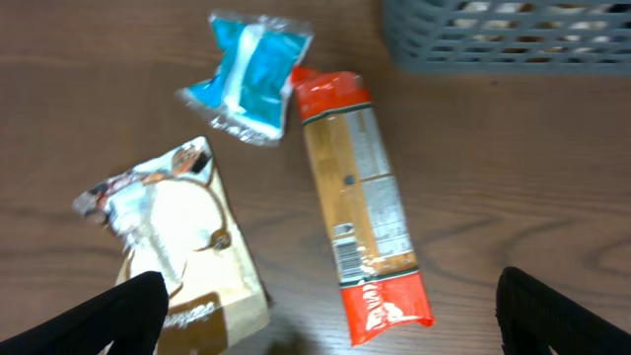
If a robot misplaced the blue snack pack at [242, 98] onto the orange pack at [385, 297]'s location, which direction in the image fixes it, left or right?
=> left
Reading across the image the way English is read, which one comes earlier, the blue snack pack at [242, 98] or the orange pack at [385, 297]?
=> the blue snack pack
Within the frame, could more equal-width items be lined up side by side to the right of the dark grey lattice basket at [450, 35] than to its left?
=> no
